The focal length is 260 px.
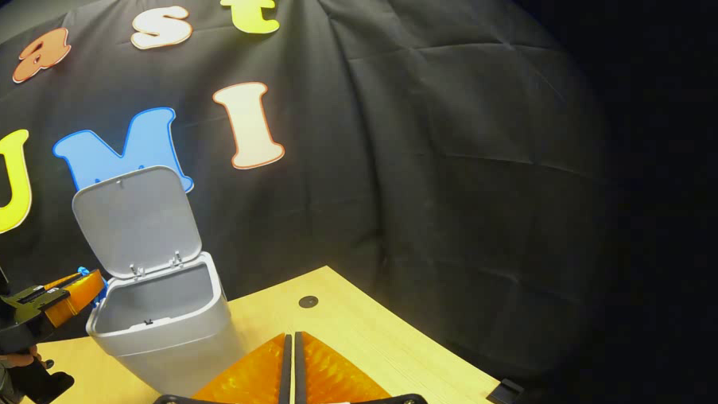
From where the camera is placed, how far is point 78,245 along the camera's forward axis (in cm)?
34.9

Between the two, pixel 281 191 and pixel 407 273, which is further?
pixel 407 273

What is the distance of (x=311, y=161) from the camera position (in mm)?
811

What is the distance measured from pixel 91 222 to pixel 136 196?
101 millimetres

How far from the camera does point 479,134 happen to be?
67.6 centimetres

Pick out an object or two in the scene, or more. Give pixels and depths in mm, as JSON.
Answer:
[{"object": "table", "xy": [379, 357], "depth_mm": 439}, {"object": "black cloth wall", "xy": [428, 174], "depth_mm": 792}]

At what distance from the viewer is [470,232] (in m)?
0.753

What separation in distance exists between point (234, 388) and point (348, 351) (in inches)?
19.00

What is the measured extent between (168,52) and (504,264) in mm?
1259

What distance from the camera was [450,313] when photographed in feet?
2.686

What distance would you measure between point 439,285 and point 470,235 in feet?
0.765

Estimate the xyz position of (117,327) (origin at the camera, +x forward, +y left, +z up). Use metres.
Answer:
(0.198, 0.346, -0.208)

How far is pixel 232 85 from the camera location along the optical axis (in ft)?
2.024

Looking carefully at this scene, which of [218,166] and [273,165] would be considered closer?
[218,166]

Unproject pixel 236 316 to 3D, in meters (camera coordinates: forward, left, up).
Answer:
(0.566, 0.321, -0.357)

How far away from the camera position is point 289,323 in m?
0.554

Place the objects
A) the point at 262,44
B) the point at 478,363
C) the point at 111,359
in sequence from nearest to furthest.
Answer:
1. the point at 111,359
2. the point at 262,44
3. the point at 478,363

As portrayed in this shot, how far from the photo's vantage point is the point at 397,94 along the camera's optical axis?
2.550 ft
